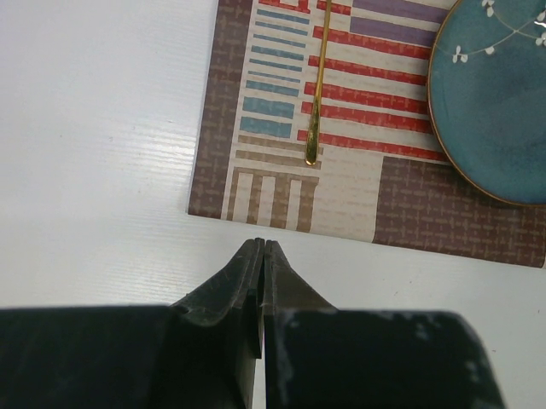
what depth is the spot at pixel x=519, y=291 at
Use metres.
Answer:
0.335 m
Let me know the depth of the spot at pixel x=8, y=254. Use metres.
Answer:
0.274 m
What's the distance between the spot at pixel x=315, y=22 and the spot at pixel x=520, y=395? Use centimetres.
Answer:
42.2 cm
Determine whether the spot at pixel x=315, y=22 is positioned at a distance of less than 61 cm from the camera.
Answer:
Yes
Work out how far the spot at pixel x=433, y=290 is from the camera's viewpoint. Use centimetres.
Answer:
32.3 cm
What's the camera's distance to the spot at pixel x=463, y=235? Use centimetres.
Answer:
32.2 cm
